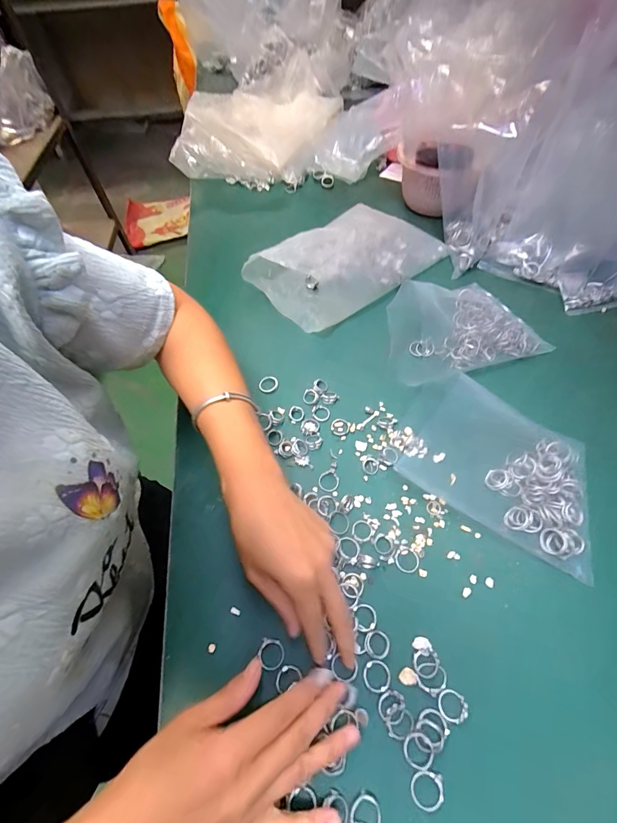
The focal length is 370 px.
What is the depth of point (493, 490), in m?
0.363
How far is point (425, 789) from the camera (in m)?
0.246
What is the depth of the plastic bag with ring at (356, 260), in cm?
53.1
